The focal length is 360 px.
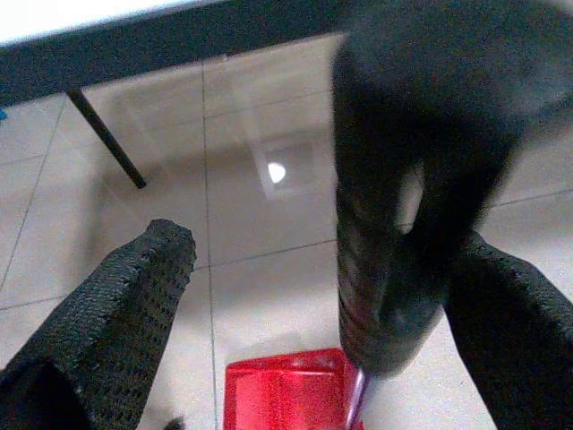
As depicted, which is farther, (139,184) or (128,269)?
(139,184)

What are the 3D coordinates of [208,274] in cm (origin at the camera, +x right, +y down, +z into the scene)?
(-18.3, 15.4, 85.0)

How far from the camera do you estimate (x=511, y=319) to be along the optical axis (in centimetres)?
6.9

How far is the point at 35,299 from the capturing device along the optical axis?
0.87 m

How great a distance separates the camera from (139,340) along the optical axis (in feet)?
0.23

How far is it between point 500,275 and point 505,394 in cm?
2.4

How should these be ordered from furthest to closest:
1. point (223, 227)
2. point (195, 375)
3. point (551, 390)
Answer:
point (223, 227), point (195, 375), point (551, 390)

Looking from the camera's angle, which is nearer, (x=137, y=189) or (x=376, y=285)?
(x=376, y=285)

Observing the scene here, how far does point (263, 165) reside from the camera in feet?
3.24

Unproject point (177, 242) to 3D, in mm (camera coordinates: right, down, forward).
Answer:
(-27, 8, 90)

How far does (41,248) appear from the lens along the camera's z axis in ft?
3.12

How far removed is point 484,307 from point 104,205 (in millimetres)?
1071

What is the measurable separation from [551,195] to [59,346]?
991 millimetres

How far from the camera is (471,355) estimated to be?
81 mm

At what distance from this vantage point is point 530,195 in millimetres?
821

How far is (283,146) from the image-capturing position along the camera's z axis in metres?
1.01

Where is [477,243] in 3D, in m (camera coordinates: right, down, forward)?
(0.043, 0.008, 0.081)

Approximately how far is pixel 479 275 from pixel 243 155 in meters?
0.97

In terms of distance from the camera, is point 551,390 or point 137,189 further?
point 137,189

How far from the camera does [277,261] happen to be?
842 mm

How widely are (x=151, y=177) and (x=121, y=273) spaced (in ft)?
3.36

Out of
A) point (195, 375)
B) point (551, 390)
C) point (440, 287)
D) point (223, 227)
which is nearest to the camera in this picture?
point (551, 390)
